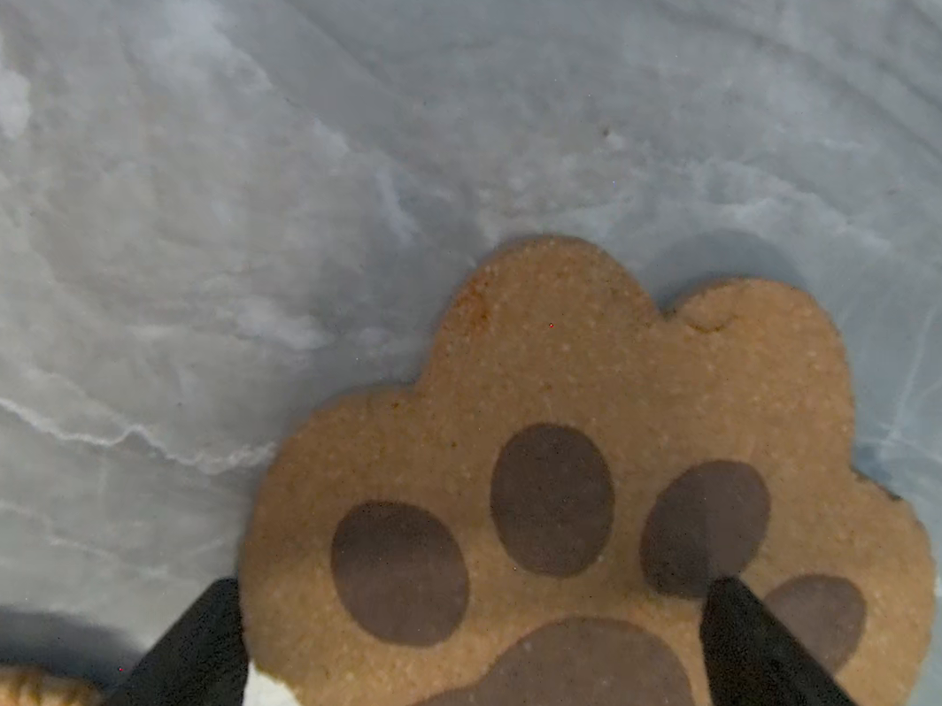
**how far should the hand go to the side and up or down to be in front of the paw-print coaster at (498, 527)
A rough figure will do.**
0 centimeters right; 1 centimeter up

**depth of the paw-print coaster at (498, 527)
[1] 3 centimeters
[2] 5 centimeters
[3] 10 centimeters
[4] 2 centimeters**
3

